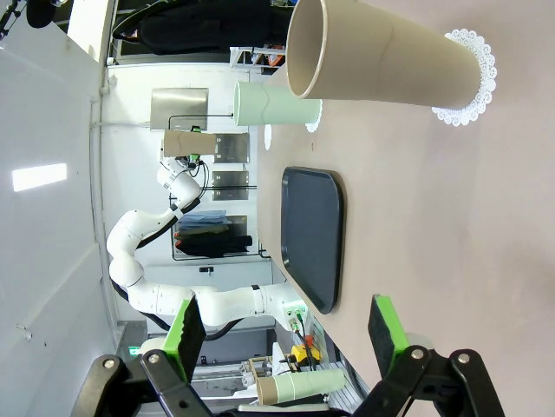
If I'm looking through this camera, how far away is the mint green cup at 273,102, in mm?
Depth: 549 millimetres.
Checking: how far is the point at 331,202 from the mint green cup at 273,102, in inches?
I'd say 8.2 inches.
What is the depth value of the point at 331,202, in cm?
54.0 centimetres, roughly.
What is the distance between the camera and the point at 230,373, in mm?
The point at 230,373 sits about 3623 millimetres away.
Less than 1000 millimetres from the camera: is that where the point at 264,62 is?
no
